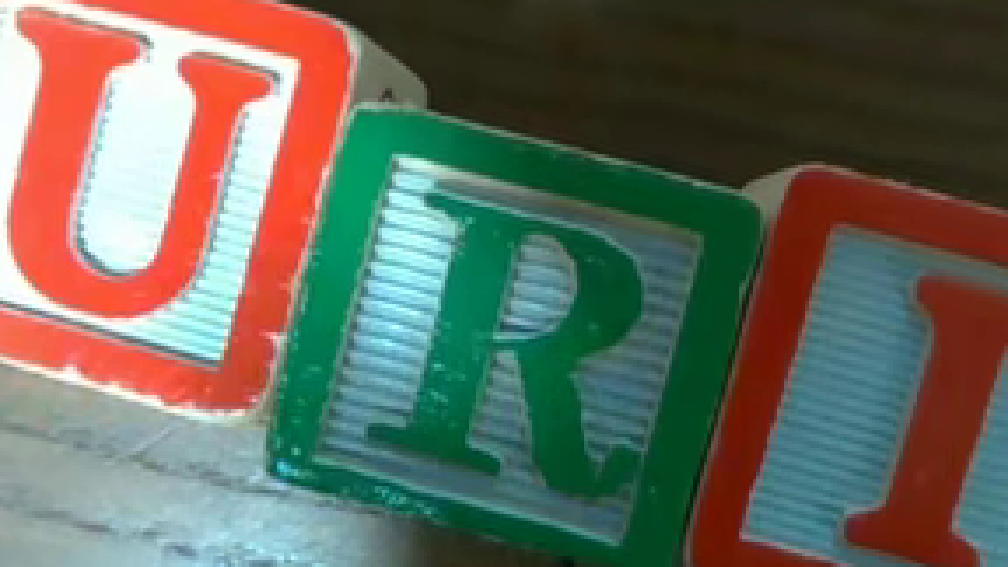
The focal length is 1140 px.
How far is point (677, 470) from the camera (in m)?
0.077
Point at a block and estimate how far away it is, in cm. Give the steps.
Pixel: (526, 281)
Opposite edges: (307, 287), (718, 390)
Apparent size = √((718 - 307)² + (390 - 287)²) = 424 px
True size ≈ 2.9 cm
Distance = focal length · true size / apparent size = 1140 · 2.9 / 424 = 7.8 cm
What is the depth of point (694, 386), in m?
0.077
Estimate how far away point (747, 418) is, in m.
0.077
